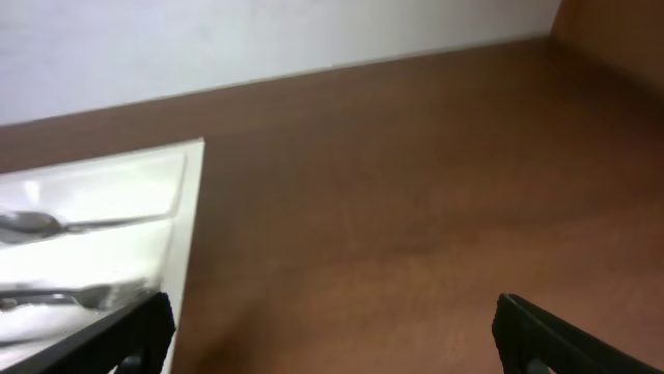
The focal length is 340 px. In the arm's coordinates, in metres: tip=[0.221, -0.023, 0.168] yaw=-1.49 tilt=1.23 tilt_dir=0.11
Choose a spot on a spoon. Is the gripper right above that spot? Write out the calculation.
Spoon: at (26, 226)
Going straight down, the gripper lands: below the picture
Gap right in the picture: about -0.348 m
Gap up in the picture: about 0.186 m
Picture right, in the arm's axes = (cos(yaw), sin(yaw)) = (cos(-1.49), sin(-1.49)) = (0.081, -0.997)
Picture up, in the arm's axes = (-sin(yaw), cos(yaw)) = (0.997, 0.081)
Move = gap right * picture right + gap up * picture up = -0.348 * (0.081, -0.997) + 0.186 * (0.997, 0.081) = (0.157, 0.362) m
New position = tip + move = (0.221, -0.023) + (0.157, 0.362) = (0.378, 0.339) m
Distance to move = sqrt(0.157^2 + 0.362^2) = 0.395 m
Lined up (within 0.02 m)? 0.395 >= 0.02, so no
